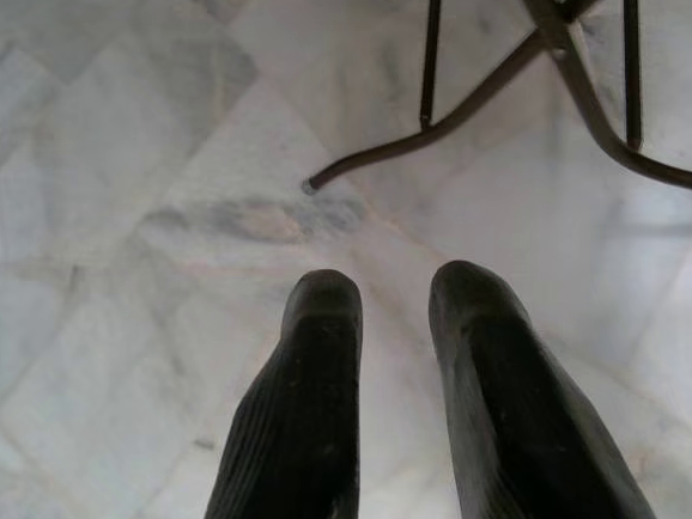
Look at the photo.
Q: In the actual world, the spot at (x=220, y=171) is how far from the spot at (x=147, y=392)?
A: 38.0 centimetres
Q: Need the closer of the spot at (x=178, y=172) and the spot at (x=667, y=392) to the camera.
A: The spot at (x=667, y=392)
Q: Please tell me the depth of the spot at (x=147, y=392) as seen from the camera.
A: 76.8 centimetres
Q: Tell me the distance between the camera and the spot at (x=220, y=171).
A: 84.1 centimetres
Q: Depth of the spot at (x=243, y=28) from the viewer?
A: 90.7 centimetres
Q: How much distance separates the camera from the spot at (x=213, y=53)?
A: 90.5 centimetres
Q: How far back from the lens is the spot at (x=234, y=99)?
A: 87.5 centimetres
